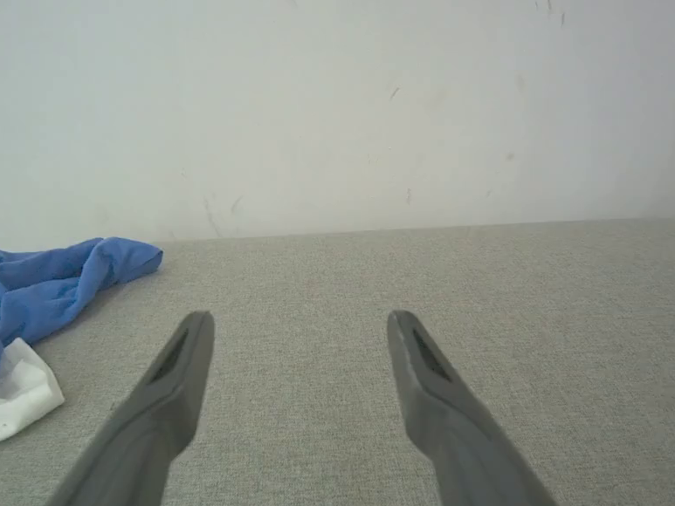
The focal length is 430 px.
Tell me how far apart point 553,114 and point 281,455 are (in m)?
0.524

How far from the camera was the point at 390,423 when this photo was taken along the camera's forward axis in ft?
0.805

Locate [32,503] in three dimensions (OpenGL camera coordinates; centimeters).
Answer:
(-15.9, -13.1, -21.1)

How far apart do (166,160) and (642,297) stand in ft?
1.718

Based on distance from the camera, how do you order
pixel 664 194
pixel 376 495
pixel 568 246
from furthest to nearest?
pixel 664 194 → pixel 568 246 → pixel 376 495

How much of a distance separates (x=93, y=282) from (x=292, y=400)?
0.678 ft

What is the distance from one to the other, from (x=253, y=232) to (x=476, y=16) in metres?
0.380

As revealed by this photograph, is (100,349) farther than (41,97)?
No

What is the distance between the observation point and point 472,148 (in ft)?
1.872

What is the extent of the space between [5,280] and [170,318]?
0.457 feet

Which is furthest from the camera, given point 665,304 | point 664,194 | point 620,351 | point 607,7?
point 664,194

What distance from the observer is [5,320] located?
0.985 ft

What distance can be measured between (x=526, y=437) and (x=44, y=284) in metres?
0.366

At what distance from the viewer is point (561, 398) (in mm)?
260

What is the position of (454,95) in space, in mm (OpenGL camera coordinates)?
(140, 190, -533)

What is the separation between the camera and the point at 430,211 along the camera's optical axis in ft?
2.017

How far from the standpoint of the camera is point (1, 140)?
0.515 meters

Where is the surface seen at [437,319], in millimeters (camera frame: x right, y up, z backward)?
(73, -50, -324)

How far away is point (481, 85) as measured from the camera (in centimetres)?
52.8

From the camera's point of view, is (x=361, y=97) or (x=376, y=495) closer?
(x=376, y=495)

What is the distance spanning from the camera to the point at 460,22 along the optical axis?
0.490 m

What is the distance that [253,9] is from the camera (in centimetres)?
46.6

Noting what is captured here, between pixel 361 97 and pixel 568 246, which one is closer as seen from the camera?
pixel 568 246
